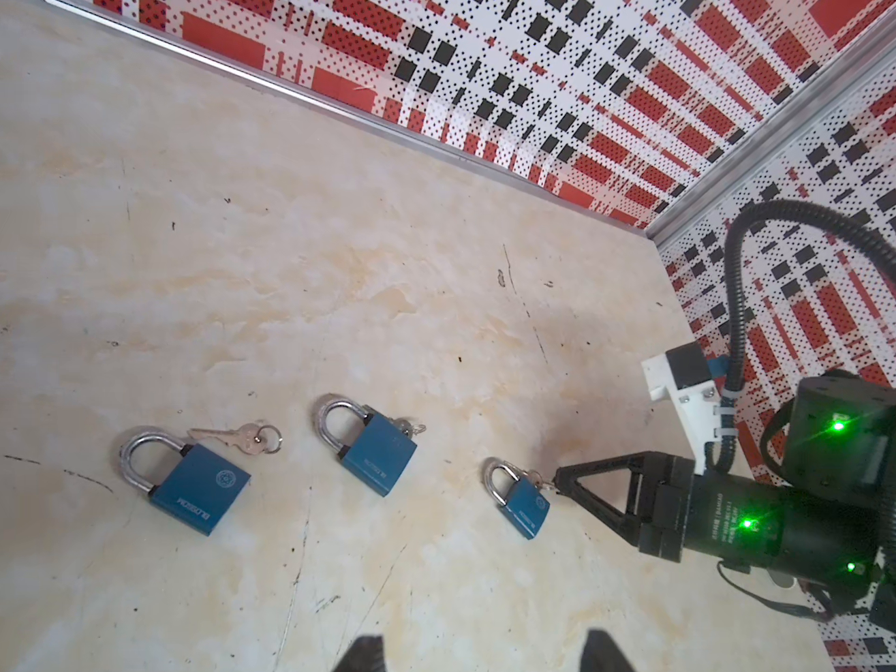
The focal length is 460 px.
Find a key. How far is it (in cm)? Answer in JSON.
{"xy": [247, 439], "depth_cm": 29.1}
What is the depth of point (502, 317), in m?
0.48
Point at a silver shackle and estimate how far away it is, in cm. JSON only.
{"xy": [151, 435], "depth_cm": 26.1}
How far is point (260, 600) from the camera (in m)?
0.26
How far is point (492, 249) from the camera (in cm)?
51.6
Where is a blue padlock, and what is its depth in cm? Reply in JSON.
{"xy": [197, 493], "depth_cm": 25.3}
